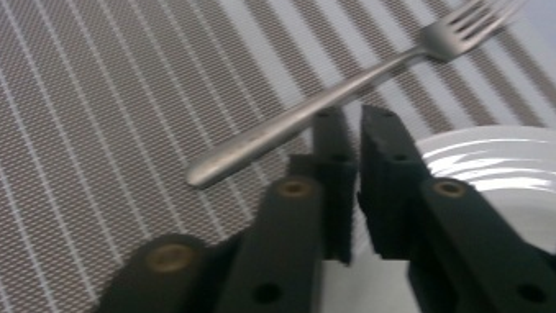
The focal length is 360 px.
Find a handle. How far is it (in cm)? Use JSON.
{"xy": [255, 141], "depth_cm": 15.5}
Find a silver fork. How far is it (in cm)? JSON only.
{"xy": [460, 31], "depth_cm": 18.9}
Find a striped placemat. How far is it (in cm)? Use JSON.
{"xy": [138, 63], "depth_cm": 16.1}
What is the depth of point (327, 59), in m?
0.175
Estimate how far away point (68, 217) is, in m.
0.136
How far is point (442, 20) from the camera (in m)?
0.189
